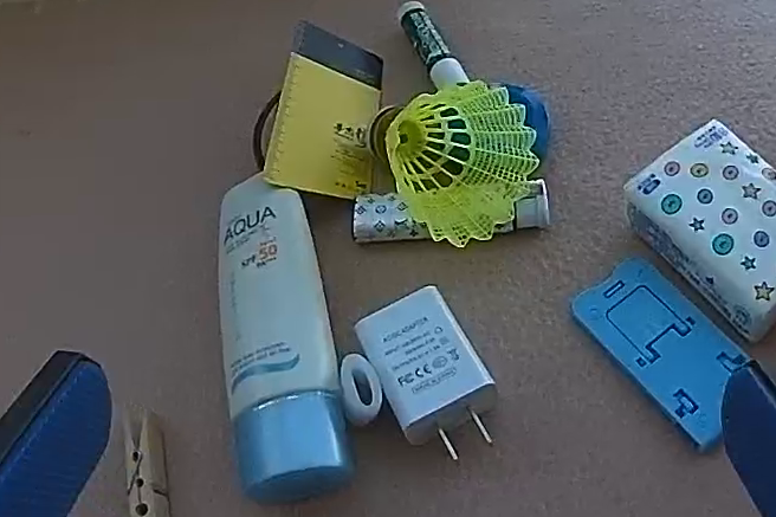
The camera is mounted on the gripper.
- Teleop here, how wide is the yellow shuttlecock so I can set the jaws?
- 5.8 centimeters
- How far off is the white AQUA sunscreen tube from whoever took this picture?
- 26.2 centimeters
